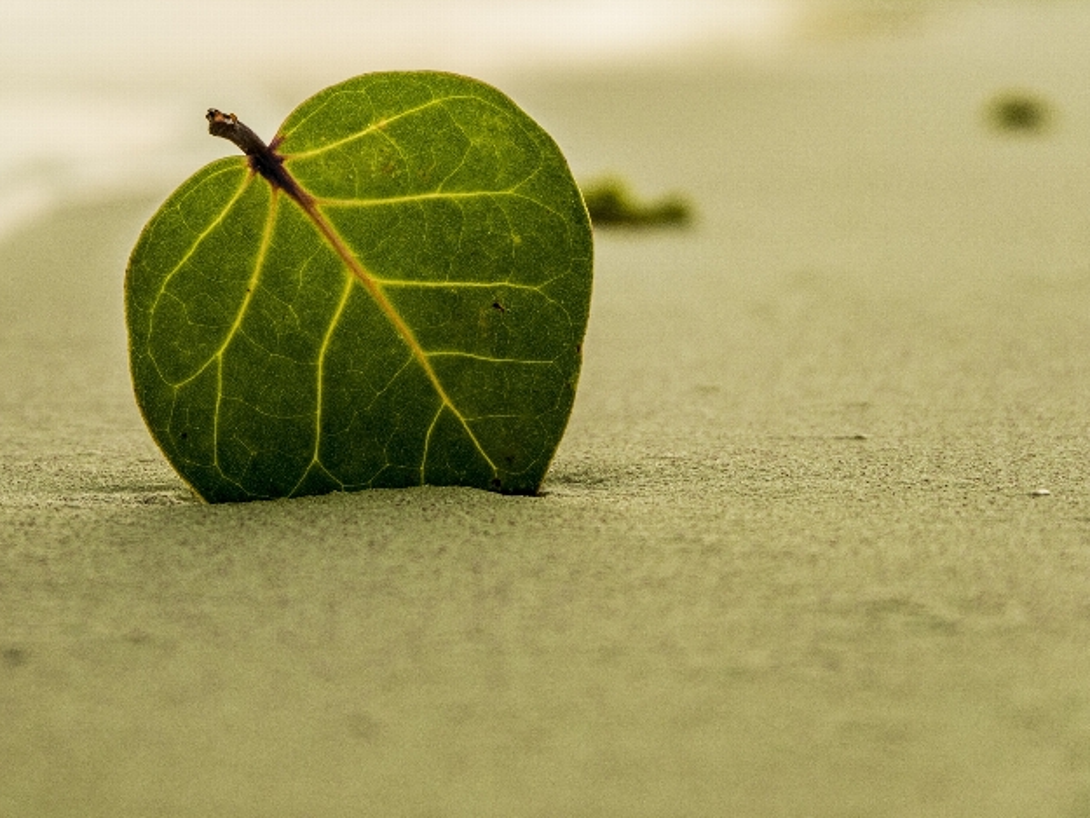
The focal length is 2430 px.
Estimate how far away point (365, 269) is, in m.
0.75
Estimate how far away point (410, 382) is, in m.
0.75
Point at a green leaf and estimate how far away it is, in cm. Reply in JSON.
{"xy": [367, 299], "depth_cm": 75.3}
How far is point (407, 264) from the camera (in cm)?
75.0
